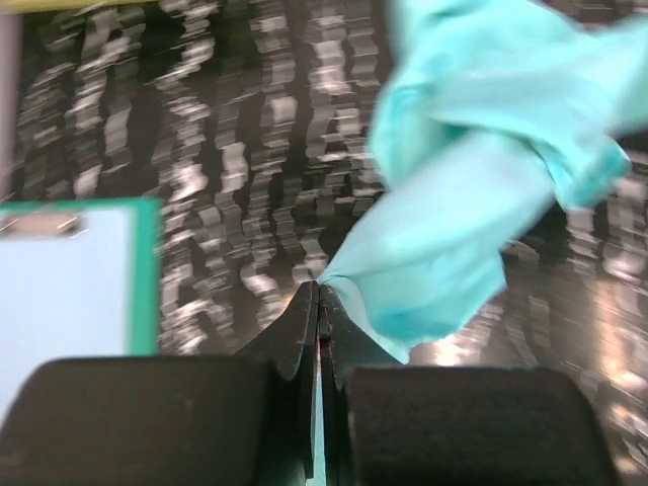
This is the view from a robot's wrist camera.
1. How far back from the lens is point x=187, y=261? Roughly is fine. Answer in a sentence.
Relative to the camera, point x=187, y=261 sits at a depth of 0.42 m.
2. Quick one: depth of point x=243, y=55? Roughly is fine. Answer in a sentence.
Along the camera's viewing axis, point x=243, y=55 is 0.44 m out.
3. what is distance of point x=77, y=96 to the camera
Roughly is fine. Answer in a sentence.
The image puts point x=77, y=96 at a depth of 0.46 m.
4. Work out how far point x=316, y=255 is from the camera's viewpoint. Roughly is fine. Answer in a sentence.
The depth of point x=316, y=255 is 0.40 m.
5. how far away is point x=118, y=334 from the camera in this shot
Roughly is fine. Answer in a sentence.
Seen from the camera, point x=118, y=334 lies at a depth of 0.42 m.
6. Tell me the distance from the viewpoint to point x=393, y=175. Roughly is fine. Answer in a sentence.
Point x=393, y=175 has a depth from the camera of 0.37 m.
7. please estimate depth for point x=346, y=72
Roughly is fine. Answer in a sentence.
From where the picture was taken, point x=346, y=72 is about 0.42 m away.
